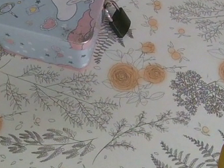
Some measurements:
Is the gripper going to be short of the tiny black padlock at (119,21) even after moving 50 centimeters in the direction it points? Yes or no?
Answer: No
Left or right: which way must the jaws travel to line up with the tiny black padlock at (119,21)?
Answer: Right
